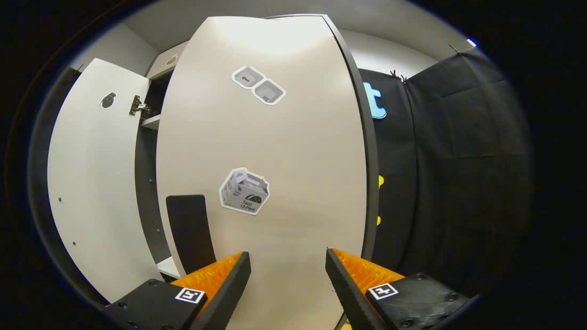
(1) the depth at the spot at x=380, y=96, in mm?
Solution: 901 millimetres
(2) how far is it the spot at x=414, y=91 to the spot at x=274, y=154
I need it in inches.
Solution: 48 inches
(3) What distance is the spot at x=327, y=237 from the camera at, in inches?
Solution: 9 inches
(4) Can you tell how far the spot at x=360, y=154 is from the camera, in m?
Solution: 0.23 metres
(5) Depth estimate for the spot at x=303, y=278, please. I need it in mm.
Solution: 211 millimetres
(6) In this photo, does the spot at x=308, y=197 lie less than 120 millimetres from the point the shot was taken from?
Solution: no
